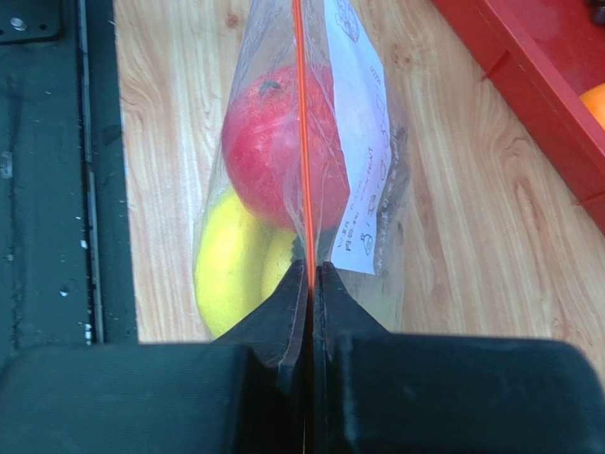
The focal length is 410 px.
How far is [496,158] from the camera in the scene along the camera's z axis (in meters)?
0.376

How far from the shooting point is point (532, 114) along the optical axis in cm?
35.8

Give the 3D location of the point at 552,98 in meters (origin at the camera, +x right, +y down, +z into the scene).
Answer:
(0.196, -0.100, 0.311)

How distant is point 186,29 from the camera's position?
0.402 metres

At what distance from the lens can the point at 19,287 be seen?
13.85 inches

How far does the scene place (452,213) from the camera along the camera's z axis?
1.202 feet

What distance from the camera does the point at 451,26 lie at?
401 mm

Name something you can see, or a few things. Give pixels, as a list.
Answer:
- zipper (303, 113)

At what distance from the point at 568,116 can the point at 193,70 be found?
329mm

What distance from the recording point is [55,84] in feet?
1.282

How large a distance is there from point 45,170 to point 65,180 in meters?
0.021

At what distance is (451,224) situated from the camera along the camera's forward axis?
36.4cm

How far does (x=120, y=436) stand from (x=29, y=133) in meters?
0.437

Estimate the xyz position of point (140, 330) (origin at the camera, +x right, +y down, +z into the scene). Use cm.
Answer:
(-13.7, 8.8, 34.7)

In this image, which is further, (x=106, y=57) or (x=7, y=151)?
(x=106, y=57)

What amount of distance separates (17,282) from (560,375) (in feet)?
1.373

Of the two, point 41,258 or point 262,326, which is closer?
point 262,326

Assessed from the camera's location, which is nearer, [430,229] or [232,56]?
[430,229]
